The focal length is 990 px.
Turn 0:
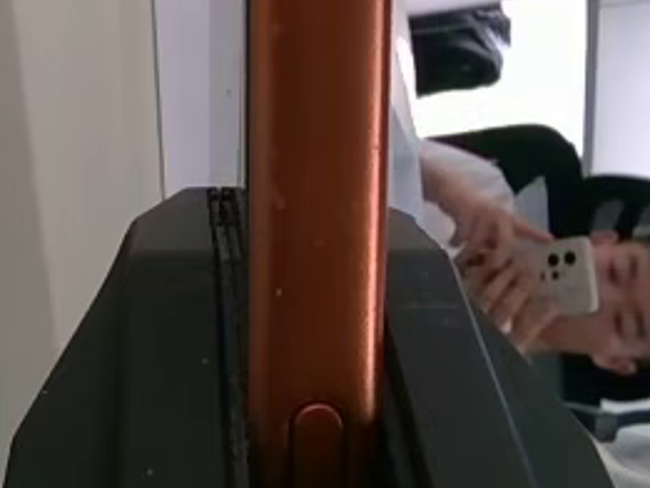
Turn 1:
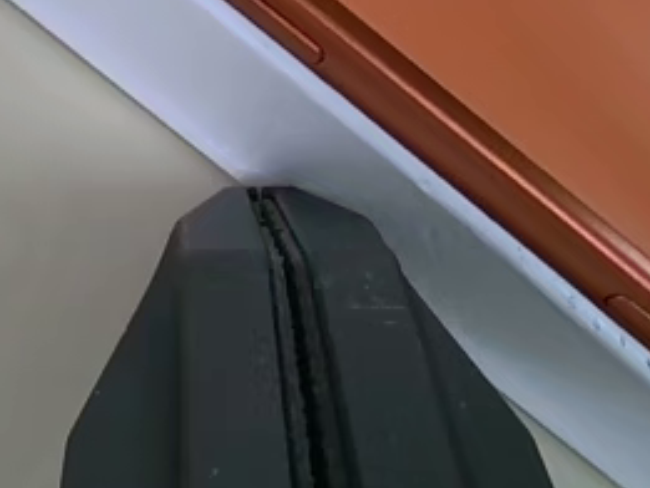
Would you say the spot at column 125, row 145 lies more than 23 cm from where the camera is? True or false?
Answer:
False.
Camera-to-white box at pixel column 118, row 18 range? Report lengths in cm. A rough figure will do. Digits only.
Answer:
9
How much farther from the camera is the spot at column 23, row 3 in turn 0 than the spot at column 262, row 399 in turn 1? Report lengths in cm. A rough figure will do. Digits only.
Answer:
12
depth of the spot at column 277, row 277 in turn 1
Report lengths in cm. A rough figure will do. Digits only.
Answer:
8
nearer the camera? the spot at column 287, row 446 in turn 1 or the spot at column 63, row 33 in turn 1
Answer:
spot at column 287, row 446 in turn 1
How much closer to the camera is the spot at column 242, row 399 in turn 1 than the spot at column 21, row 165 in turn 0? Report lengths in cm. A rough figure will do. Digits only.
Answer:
11
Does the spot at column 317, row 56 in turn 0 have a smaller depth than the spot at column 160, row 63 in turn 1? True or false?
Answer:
True.
